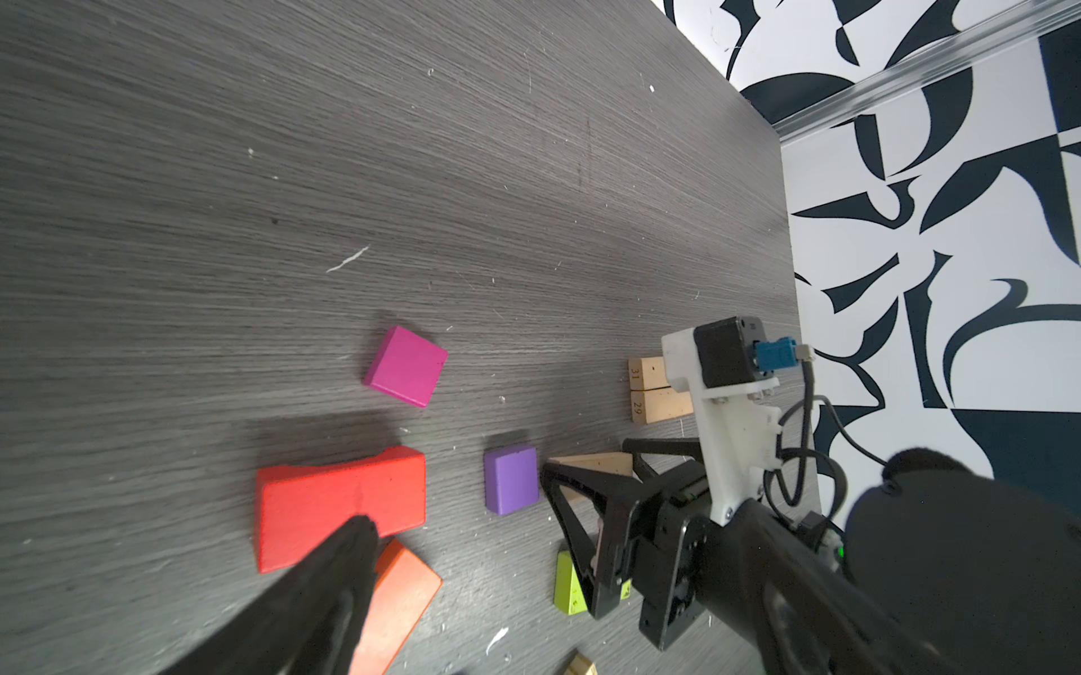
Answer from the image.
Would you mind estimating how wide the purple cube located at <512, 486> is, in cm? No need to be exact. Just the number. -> 3
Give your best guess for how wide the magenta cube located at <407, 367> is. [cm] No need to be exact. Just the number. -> 3
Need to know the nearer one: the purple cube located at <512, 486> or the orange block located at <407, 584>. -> orange block
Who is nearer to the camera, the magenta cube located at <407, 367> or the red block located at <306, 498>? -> red block
